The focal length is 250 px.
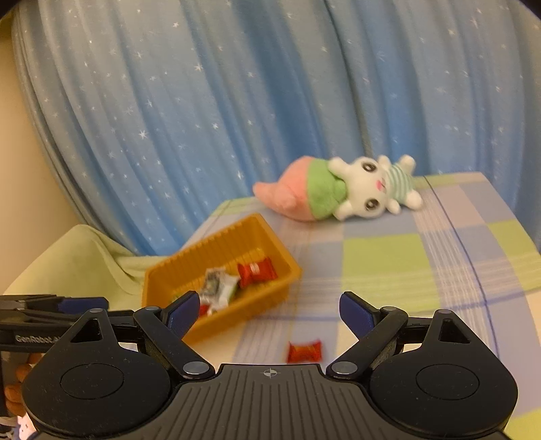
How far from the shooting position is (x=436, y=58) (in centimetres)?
40.5

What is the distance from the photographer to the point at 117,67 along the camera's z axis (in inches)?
25.26

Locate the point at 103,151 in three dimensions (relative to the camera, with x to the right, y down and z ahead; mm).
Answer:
(-753, -369, 914)

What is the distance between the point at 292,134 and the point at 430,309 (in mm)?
631

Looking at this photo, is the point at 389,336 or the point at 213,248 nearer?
the point at 389,336

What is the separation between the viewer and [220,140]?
2.445 ft

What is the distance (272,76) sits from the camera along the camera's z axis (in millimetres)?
629

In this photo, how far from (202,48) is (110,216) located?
958 mm

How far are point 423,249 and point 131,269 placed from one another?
124.3 centimetres

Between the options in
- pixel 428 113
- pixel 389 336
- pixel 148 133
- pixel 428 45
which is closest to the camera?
pixel 389 336

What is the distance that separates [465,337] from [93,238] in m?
1.431

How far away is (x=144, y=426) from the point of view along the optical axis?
0.034 m

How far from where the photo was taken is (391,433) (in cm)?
3.4

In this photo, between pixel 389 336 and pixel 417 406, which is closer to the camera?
pixel 417 406

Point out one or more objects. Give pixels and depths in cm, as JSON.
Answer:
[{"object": "lone red snack packet", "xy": [303, 351], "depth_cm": 29.7}]

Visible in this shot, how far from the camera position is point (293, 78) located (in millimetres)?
642

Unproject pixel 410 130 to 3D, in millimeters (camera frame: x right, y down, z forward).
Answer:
(392, -289, 587)

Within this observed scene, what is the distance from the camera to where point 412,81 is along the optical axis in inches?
19.35
